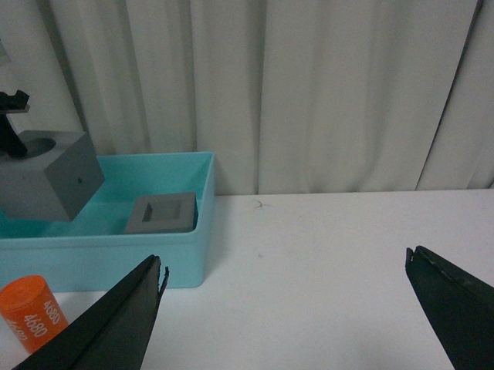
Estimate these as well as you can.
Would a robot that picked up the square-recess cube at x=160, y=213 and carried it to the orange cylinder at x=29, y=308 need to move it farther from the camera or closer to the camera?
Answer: Closer.
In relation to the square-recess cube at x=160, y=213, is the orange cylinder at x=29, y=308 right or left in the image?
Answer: Left.
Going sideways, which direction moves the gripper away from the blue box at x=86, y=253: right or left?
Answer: Right.
